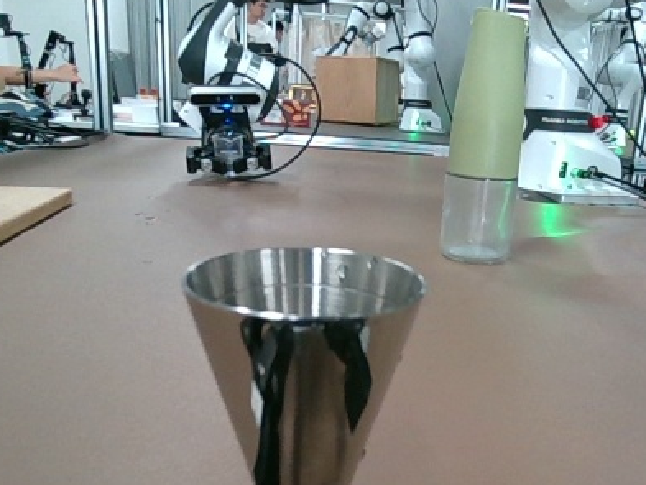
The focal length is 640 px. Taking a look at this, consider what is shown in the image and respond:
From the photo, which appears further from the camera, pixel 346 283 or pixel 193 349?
pixel 193 349

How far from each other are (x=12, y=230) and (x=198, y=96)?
0.495 m

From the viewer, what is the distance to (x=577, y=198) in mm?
1071

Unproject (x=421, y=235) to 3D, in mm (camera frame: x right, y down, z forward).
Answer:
(117, -7, 744)

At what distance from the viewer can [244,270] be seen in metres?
0.138

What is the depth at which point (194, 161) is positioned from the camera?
3.672 ft

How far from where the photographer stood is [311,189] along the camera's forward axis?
1.057 meters

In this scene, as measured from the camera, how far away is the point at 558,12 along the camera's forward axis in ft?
3.499

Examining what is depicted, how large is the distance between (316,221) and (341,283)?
663mm

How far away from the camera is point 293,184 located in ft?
3.647

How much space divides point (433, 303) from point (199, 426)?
246mm

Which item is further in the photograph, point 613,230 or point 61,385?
point 613,230

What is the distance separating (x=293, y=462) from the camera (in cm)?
11.8

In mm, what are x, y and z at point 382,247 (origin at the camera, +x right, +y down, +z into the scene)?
(64, 6, 675)

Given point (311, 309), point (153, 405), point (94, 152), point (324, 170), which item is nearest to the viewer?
point (311, 309)

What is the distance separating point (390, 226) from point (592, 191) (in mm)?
487

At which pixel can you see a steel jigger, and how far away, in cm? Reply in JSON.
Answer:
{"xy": [303, 374], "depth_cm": 10.7}

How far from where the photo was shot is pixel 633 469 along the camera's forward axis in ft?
0.862
